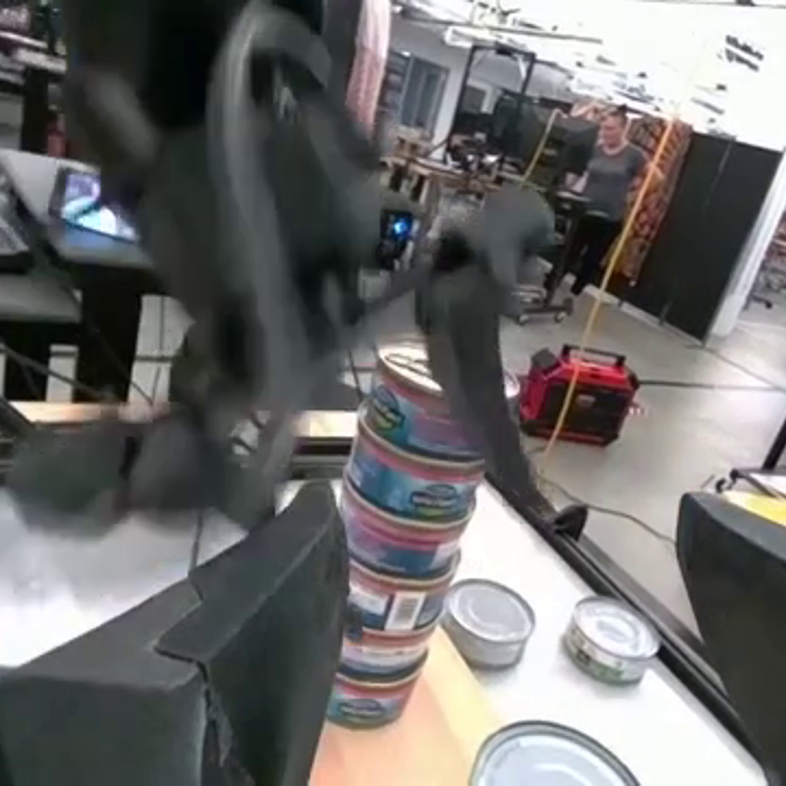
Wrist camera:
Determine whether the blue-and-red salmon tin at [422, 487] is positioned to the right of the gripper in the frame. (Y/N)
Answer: N
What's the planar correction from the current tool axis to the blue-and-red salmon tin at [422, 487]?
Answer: 3.1 cm left / 13.8 cm down.
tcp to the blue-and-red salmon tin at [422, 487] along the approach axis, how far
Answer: 26.9 cm forward.
